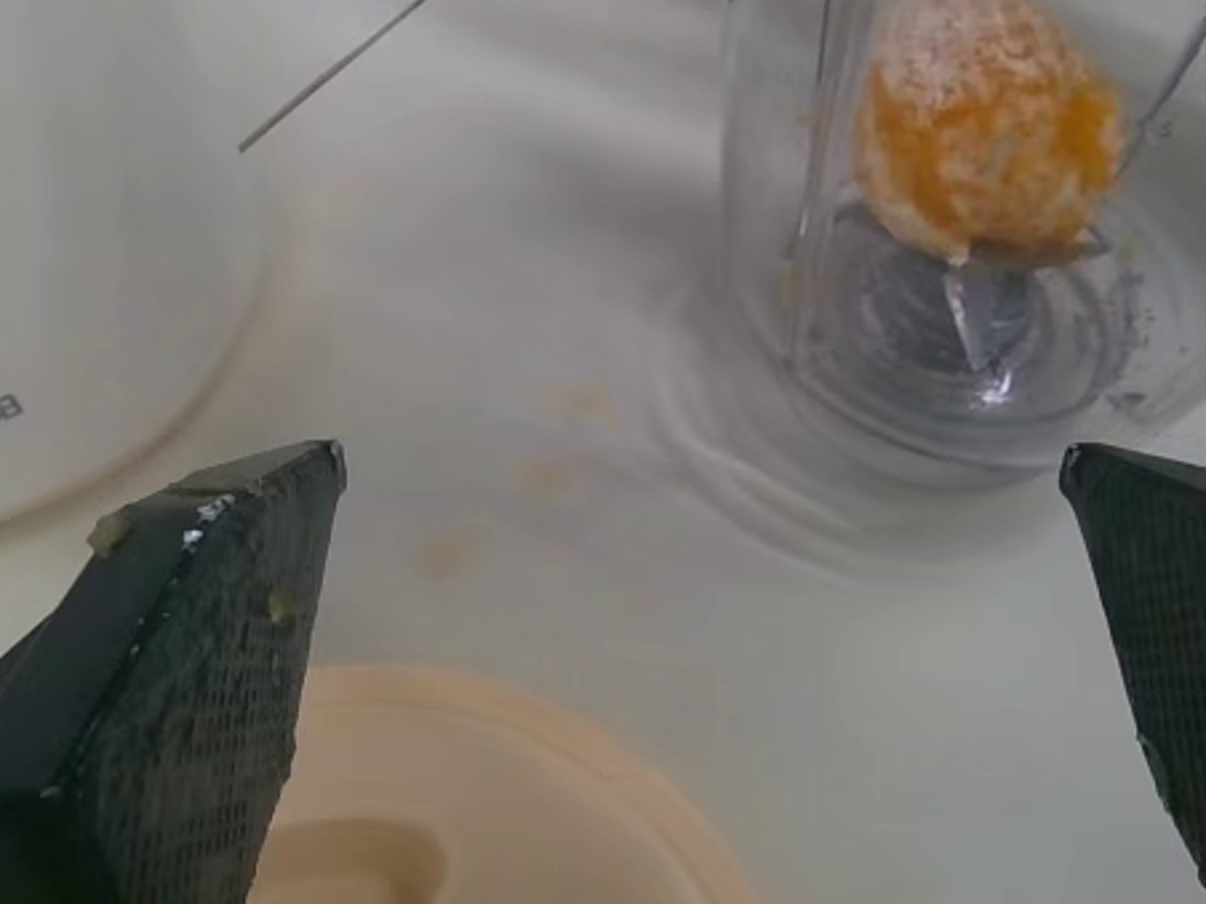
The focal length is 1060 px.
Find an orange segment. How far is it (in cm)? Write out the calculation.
Position in the image: (988, 121)
Endpoints: (857, 122), (1121, 122)
Apparent size = 1121 - 857 = 264 px
Actual size ≈ 4.9 cm
Distance from the camera = focal length · actual size / apparent size = 1060 · 4.9 / 264 = 19.7 cm
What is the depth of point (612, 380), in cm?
24.4
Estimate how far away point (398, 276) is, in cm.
26.0
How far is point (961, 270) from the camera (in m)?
0.219
